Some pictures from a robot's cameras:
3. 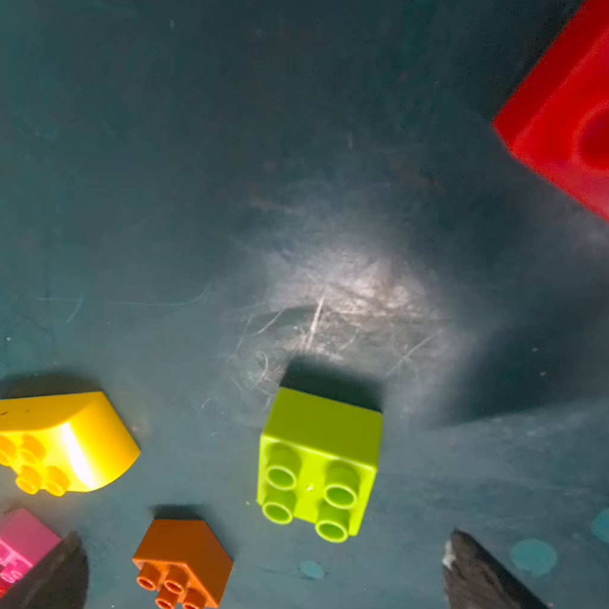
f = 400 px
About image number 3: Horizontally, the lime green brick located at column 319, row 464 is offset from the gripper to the right.
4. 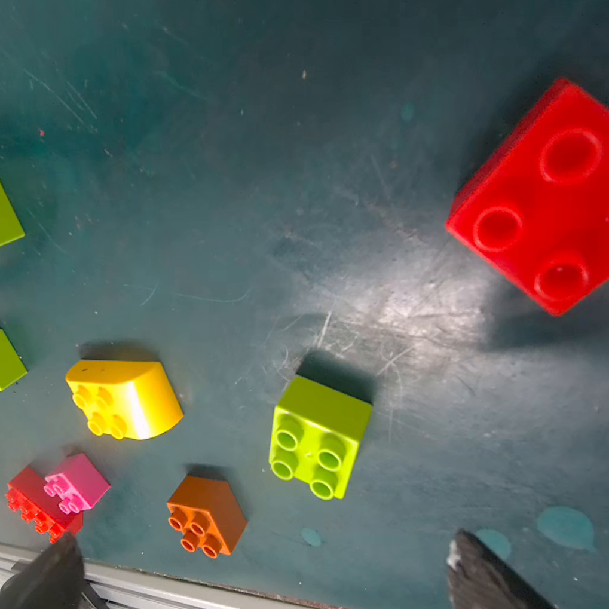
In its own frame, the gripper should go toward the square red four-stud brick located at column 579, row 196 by 2 inches to the right and 3 inches up.
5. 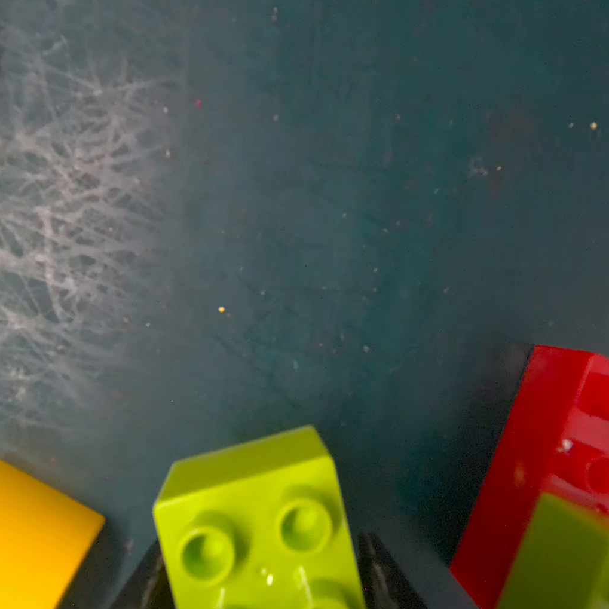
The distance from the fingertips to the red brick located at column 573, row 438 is 3 inches.
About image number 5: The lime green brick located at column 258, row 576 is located 1 inch from the end effector's fingertips.
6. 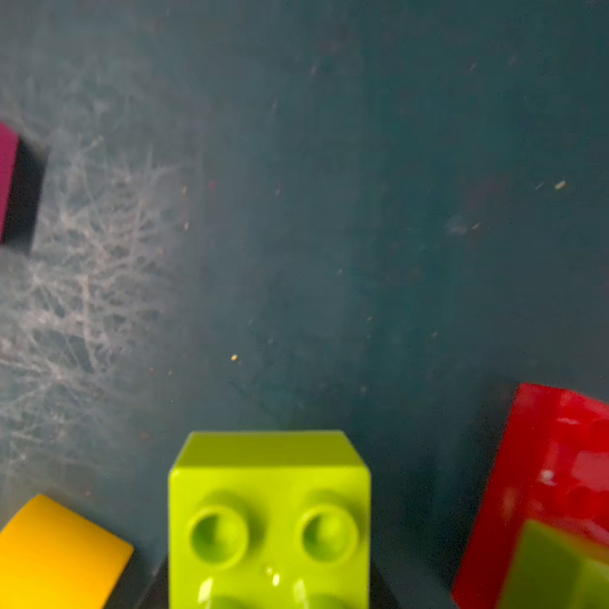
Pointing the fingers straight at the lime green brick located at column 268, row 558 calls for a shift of 0 inches to the right and 1 inch up.
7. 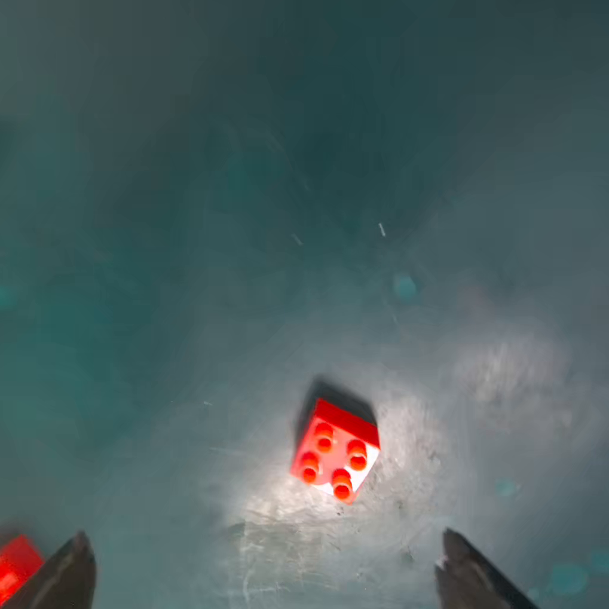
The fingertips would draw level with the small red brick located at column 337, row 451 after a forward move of 3 inches.
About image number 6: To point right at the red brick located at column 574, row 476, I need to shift 3 inches to the right and 0 inches up.
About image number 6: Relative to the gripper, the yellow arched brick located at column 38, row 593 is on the left.
